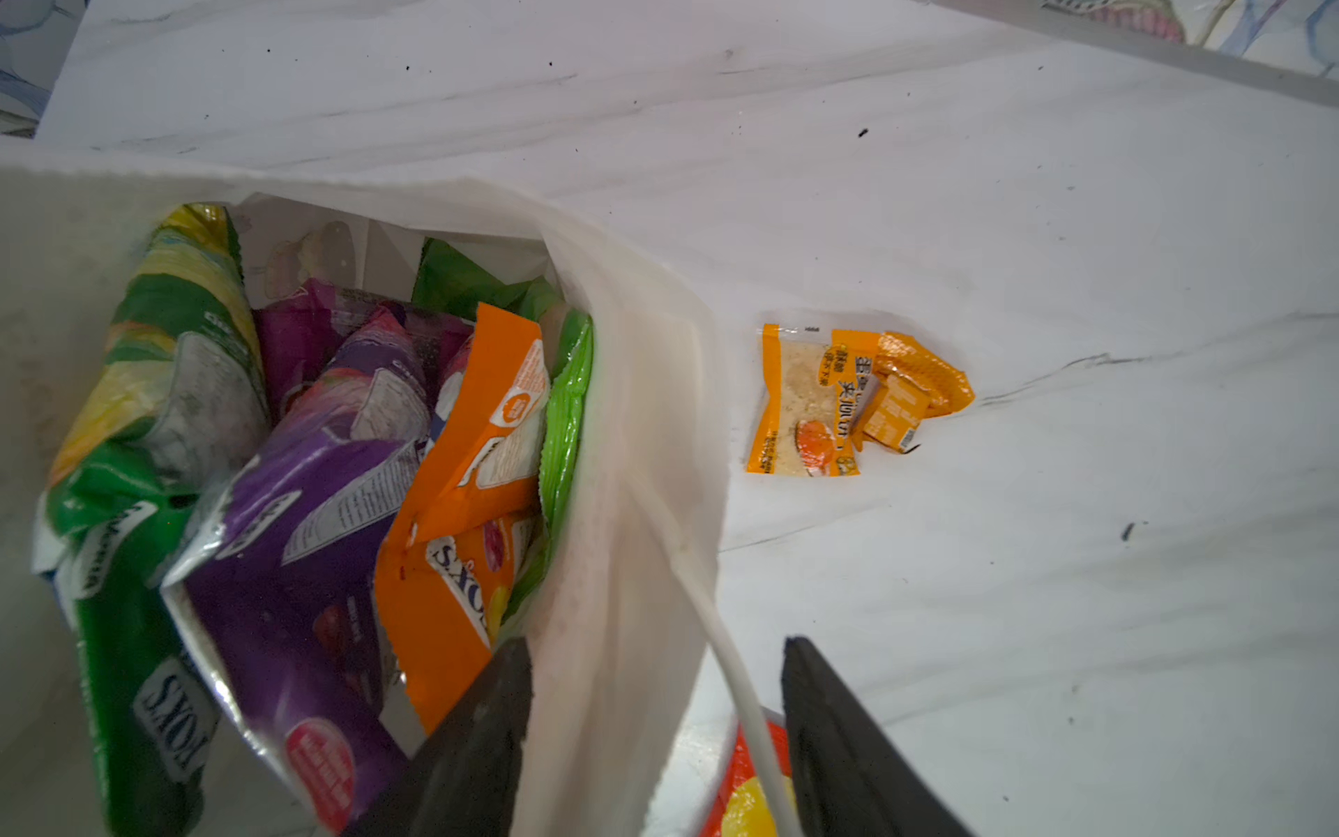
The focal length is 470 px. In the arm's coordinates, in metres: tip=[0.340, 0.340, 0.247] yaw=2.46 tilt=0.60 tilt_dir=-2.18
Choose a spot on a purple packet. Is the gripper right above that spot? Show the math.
Purple packet: at (267, 588)
Where the gripper would land: (662, 520)
Error right in the image ≈ -0.102 m
Error up in the image ≈ 0.006 m, after correcting for the viewing angle (in raw pixels, the point is below the landing spot)
Image right, in the arm's axes = (cos(yaw), sin(yaw)) = (cos(2.46), sin(2.46)) = (-0.777, 0.630)
Image up, in the arm's axes = (-sin(yaw), cos(yaw)) = (-0.630, -0.777)
Move = error right * image right + error up * image up = -0.102 * (-0.777, 0.630) + 0.006 * (-0.630, -0.777) = (0.075, -0.069) m
Target = tip + move = (0.340, 0.340) + (0.075, -0.069) = (0.415, 0.271) m
Distance to move = sqrt(0.075^2 + (-0.069)^2) = 0.102 m
Lined up (within 0.02 m)? 0.102 >= 0.02, so no
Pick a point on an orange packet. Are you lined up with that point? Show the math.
Orange packet: at (816, 361)
Where the gripper would land: (662, 520)
Error right in the image ≈ 0.101 m
Error up in the image ≈ 0.099 m
Image right, in the arm's axes = (cos(yaw), sin(yaw)) = (cos(2.46), sin(2.46)) = (-0.777, 0.630)
Image up, in the arm's axes = (-sin(yaw), cos(yaw)) = (-0.630, -0.777)
Move = error right * image right + error up * image up = 0.101 * (-0.777, 0.630) + 0.099 * (-0.630, -0.777) = (-0.141, -0.013) m
Target = tip + move = (0.340, 0.340) + (-0.141, -0.013) = (0.199, 0.327) m
Distance to move = sqrt((-0.141)^2 + (-0.013)^2) = 0.142 m
Lined up (within 0.02 m)? 0.142 >= 0.02, so no
